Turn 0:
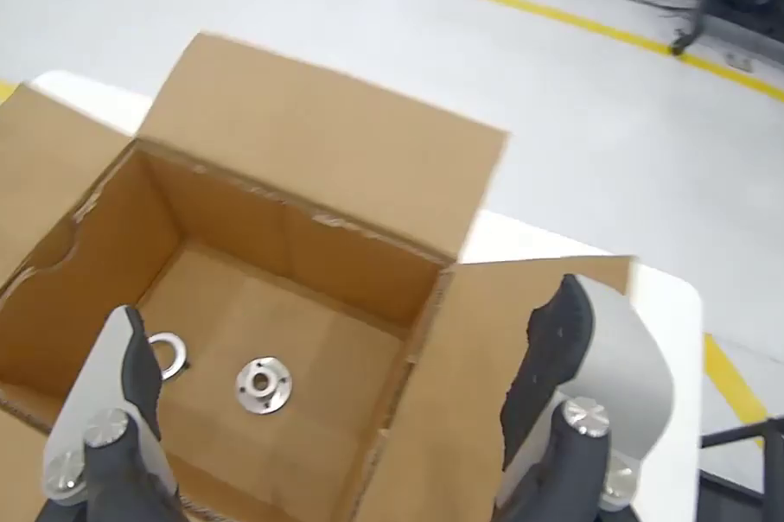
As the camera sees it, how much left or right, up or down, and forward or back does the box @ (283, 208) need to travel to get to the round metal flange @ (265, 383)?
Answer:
left: 3.1 cm / down: 16.8 cm / forward: 6.8 cm
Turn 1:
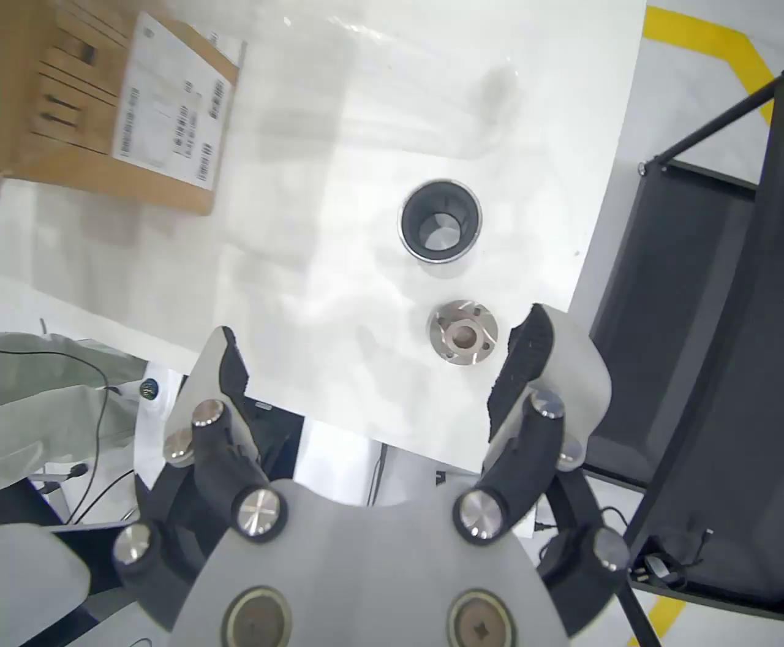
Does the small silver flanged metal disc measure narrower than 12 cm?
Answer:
yep
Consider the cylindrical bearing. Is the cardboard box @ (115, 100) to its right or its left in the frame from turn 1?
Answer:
left
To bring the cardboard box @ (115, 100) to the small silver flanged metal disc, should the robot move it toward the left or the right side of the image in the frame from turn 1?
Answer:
right
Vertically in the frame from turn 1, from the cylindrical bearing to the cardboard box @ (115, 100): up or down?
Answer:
up
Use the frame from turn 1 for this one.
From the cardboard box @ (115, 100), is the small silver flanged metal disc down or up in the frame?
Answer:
down
